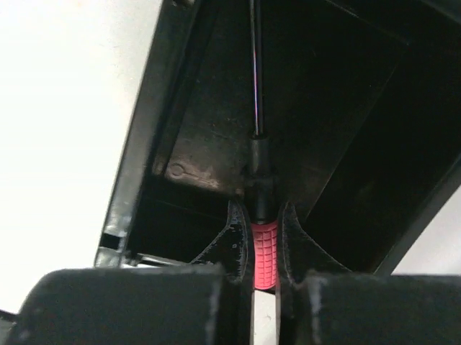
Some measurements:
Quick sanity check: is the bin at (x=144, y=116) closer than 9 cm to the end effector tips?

yes

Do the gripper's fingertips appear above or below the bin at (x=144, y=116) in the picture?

below

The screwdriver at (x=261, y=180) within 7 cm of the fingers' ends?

yes

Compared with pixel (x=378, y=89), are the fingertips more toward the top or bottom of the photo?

bottom

